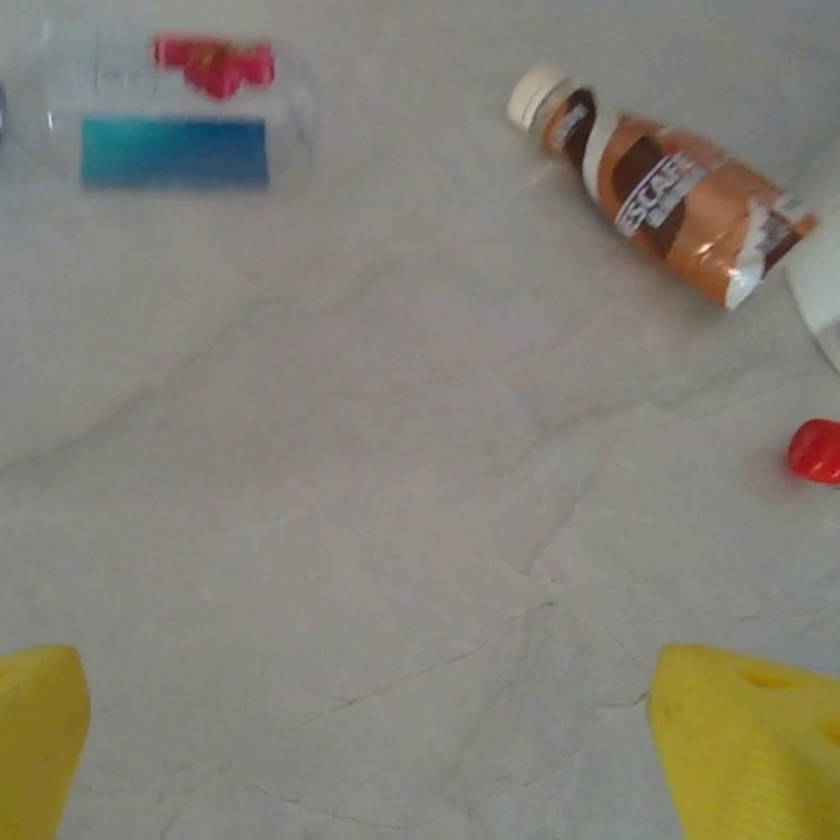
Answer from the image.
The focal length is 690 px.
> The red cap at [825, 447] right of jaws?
yes
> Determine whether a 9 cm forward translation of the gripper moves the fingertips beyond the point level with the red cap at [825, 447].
no
